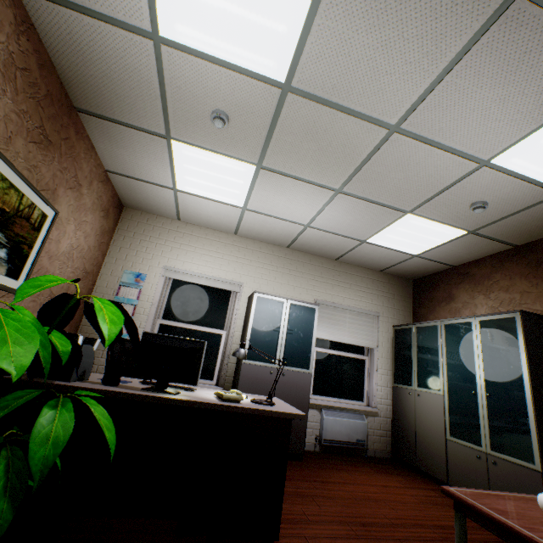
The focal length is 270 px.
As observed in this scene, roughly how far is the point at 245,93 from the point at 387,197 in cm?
199

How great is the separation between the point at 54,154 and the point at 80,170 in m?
0.49

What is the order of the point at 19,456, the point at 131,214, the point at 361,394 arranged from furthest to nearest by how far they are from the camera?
the point at 361,394, the point at 131,214, the point at 19,456

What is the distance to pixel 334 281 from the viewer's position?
17.2 ft

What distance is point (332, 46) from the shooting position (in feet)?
6.06

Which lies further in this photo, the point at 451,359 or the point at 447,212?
the point at 451,359

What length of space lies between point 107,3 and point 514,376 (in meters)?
4.99

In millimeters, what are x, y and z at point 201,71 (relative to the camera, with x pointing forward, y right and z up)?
(2154, -555, 1585)

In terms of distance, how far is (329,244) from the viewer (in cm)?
473

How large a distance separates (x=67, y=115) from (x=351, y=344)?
205 inches

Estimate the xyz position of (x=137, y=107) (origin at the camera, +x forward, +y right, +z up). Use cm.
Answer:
(258, -127, 156)

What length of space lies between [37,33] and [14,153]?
0.92 metres

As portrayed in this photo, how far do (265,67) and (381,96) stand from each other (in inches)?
36.4

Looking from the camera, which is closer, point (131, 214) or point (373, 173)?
point (373, 173)

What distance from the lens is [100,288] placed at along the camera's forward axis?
414 cm

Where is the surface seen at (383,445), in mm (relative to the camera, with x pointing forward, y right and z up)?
(4625, 1915, -2956)

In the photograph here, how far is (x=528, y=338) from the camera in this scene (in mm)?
3059

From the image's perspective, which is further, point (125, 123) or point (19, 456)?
point (125, 123)

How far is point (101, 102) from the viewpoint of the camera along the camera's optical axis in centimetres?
258

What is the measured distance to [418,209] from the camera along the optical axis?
3.42 metres

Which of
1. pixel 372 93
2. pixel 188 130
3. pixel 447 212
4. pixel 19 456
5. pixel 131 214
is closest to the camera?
pixel 19 456

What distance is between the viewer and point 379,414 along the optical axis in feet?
15.6

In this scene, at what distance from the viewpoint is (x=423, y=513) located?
109 inches
